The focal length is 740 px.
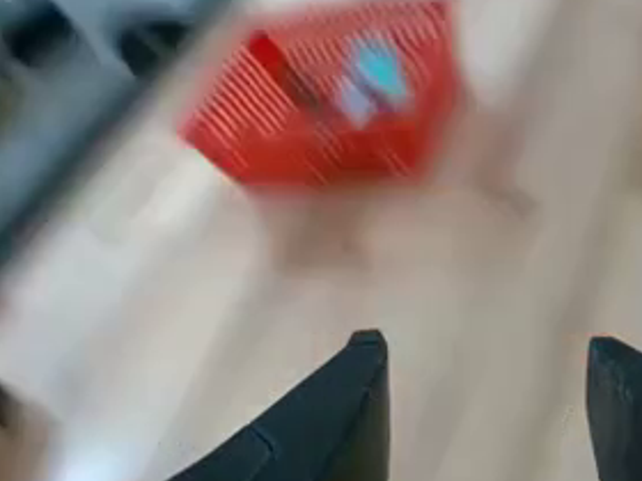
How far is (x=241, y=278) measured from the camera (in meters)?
0.417

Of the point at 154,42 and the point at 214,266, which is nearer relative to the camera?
the point at 214,266

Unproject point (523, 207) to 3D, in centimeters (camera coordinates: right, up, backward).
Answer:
(10.0, 1.6, -35.4)

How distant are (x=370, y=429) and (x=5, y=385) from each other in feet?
1.347

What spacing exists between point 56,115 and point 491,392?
102.78 inches

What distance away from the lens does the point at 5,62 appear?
3029 millimetres

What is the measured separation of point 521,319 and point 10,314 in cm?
33.6

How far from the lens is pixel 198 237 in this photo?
0.461m

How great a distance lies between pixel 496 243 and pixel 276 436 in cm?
28.7

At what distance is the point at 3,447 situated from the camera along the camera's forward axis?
1.314 feet

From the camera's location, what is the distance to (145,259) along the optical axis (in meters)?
0.469

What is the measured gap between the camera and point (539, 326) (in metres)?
0.306

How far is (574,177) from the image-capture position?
0.351 metres

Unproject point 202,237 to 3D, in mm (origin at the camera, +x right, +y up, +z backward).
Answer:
(-68, 2, -460)

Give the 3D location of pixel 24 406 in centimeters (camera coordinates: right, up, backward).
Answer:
(-15.9, -9.1, -42.9)

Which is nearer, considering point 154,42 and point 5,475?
point 5,475

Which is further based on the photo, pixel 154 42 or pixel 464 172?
pixel 154 42

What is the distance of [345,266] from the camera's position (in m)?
0.386

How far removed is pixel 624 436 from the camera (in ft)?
0.278

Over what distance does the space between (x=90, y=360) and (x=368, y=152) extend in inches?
7.55

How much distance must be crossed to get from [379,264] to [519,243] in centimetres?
7.3
